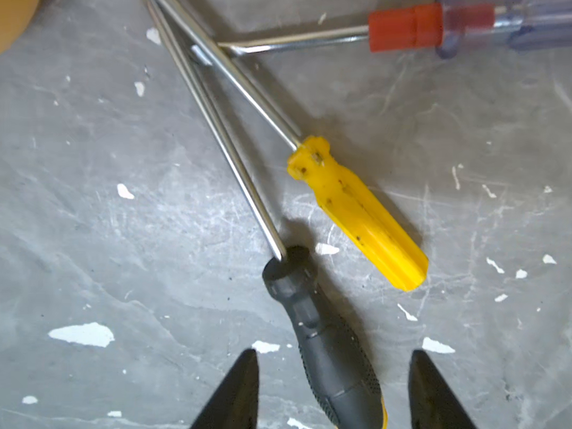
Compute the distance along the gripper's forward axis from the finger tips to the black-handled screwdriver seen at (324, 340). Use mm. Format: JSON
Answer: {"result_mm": 32}
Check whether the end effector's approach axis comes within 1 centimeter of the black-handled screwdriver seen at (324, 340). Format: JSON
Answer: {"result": false}
